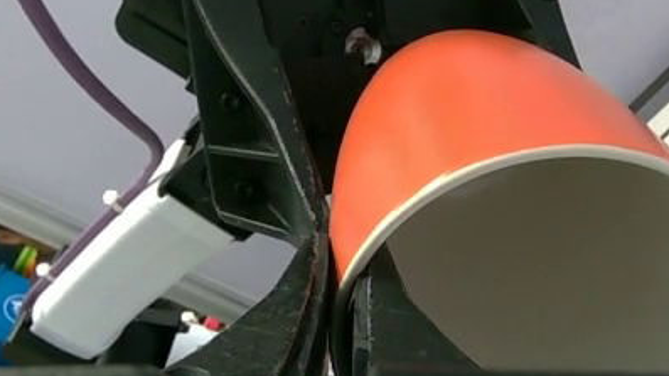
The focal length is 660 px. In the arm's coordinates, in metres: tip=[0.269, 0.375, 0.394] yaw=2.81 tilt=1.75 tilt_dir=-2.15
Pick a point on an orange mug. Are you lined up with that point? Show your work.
Orange mug: pixel (551, 236)
Going straight down, the gripper lands at: (521, 344)
Error right in the image ~ 0.021 m
Error up in the image ~ 0.020 m
Image right, in the arm's axes = (cos(yaw), sin(yaw)) = (cos(2.81), sin(2.81)) = (-0.946, 0.326)
Image up, in the arm's axes = (-sin(yaw), cos(yaw)) = (-0.326, -0.946)
Move = error right * image right + error up * image up = 0.021 * (-0.946, 0.326) + 0.020 * (-0.326, -0.946) = (-0.026, -0.012) m
Goal = tip + move = (0.269, 0.375) + (-0.026, -0.012) = (0.243, 0.363) m
Distance to move = sqrt((-0.026)**2 + (-0.012)**2) = 0.029 m
Lined up (within 0.02 m)? 0.029 >= 0.02, so no
